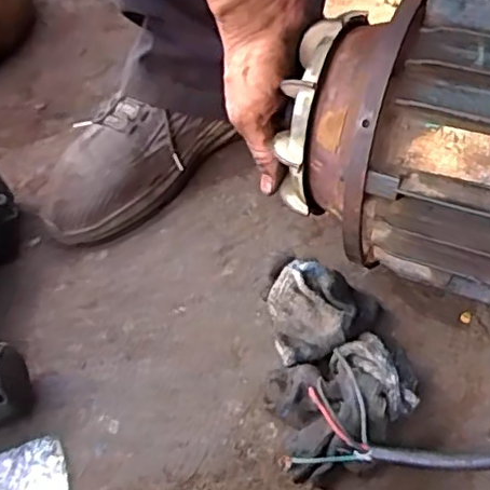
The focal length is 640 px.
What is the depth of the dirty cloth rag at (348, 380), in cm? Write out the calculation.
Endpoints: (285, 253), (349, 455)
Real size ≈ 14.7 cm
Size in the image = √((349 - 285)² + (455 - 253)²) = 212 px
Distance = focal length · real size / size in the image = 640 · 14.7 / 212 = 44.4 cm
